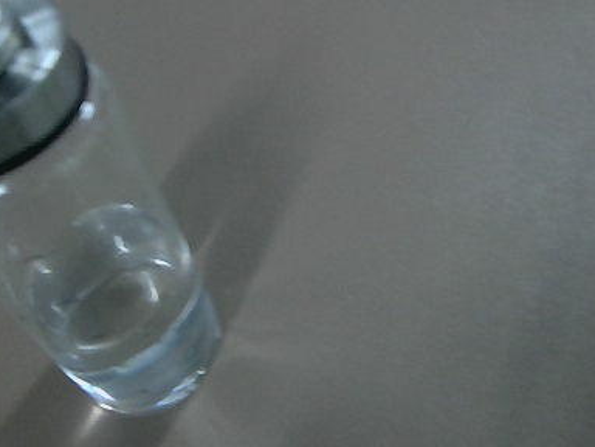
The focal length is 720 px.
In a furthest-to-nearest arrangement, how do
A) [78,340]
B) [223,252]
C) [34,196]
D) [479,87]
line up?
[479,87]
[223,252]
[78,340]
[34,196]

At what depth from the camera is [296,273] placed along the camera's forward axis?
308 mm

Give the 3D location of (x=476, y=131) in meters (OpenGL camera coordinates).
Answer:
(0.084, 0.043, -0.335)

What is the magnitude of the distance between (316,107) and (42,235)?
0.194 m

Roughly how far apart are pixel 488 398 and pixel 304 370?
0.070 m

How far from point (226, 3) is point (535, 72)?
175 mm

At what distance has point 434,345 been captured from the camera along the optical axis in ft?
0.932

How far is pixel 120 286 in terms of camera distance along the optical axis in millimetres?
219

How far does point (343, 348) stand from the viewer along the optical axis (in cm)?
28.8

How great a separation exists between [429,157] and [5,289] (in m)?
0.198

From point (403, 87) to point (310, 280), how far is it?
0.114m

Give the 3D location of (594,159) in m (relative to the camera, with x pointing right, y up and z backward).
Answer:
(0.132, 0.029, -0.318)

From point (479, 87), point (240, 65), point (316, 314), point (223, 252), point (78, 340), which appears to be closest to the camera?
point (78, 340)

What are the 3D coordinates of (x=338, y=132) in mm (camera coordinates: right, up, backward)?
(20, 44, -345)

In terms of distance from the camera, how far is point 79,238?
0.196 meters

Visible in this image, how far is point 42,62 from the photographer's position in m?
0.159

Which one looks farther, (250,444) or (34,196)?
(250,444)

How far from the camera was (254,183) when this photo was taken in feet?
1.102

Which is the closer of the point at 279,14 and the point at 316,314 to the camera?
the point at 316,314

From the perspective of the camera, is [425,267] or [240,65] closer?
[425,267]

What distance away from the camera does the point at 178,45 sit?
0.392 metres

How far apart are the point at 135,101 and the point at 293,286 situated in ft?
0.463

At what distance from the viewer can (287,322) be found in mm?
297
